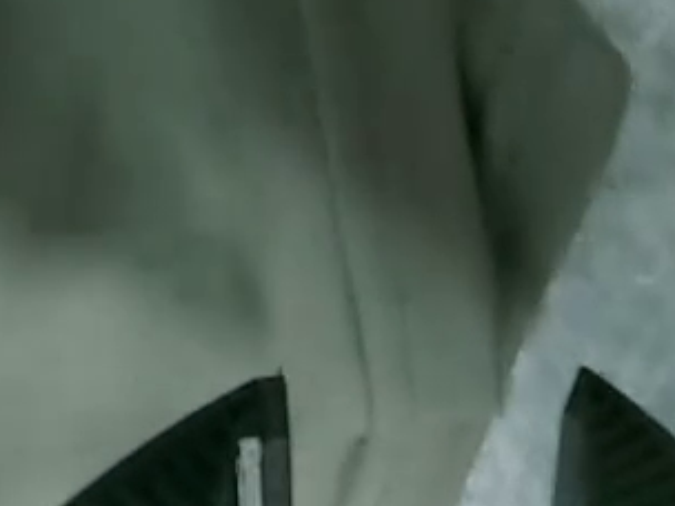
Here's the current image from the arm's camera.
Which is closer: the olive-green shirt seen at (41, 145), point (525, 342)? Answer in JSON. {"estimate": "olive-green shirt seen at (41, 145)"}
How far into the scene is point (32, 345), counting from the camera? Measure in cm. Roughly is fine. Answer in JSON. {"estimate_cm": 13}
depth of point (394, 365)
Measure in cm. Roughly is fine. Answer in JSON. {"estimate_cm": 13}
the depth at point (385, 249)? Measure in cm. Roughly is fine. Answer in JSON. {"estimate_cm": 13}
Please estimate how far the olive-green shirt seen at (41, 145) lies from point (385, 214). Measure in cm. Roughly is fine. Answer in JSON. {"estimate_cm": 4}
